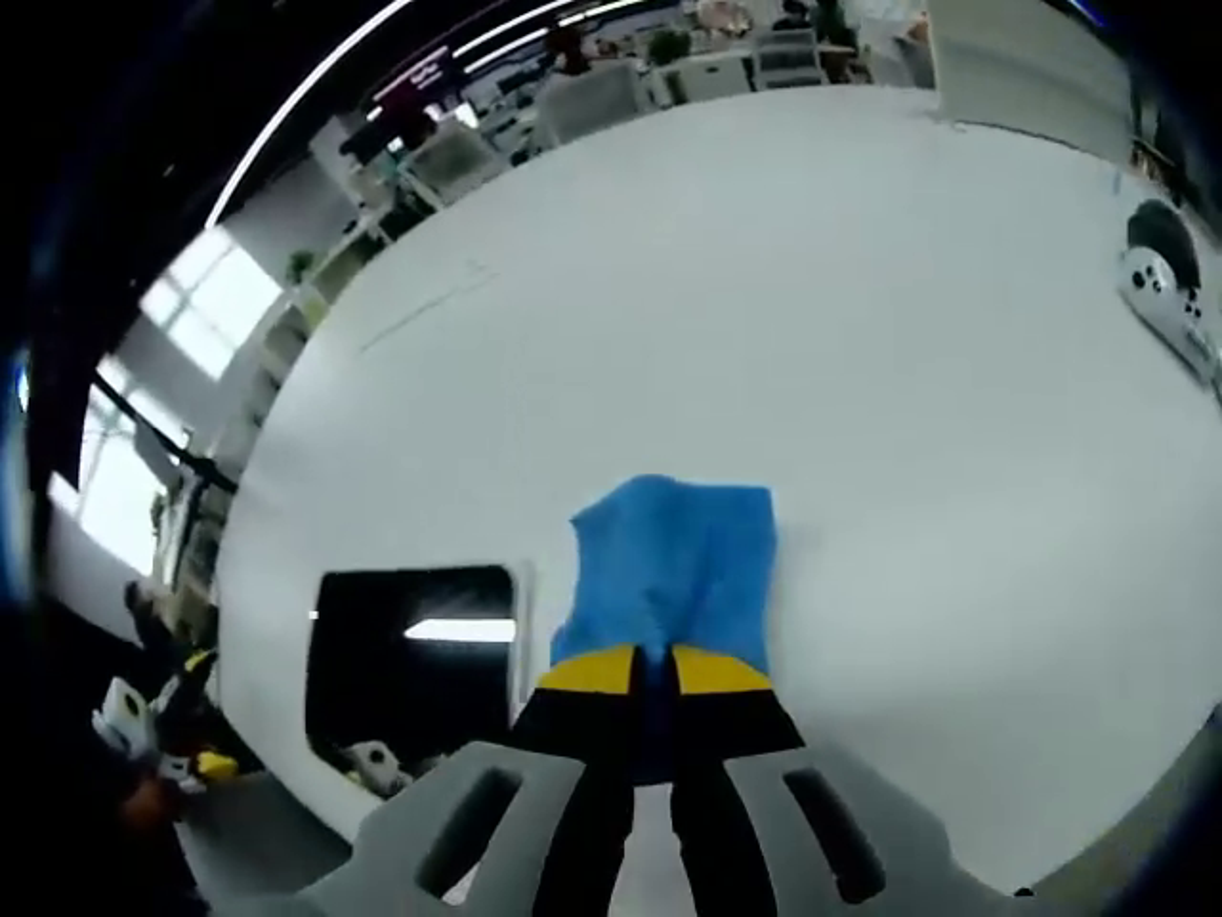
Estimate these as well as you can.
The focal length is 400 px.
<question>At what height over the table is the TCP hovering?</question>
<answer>The drop is 31 mm.</answer>
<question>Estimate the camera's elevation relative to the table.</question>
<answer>The camera is at 164 mm.</answer>
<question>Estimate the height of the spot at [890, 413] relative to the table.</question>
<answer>Its height is 0 mm.</answer>
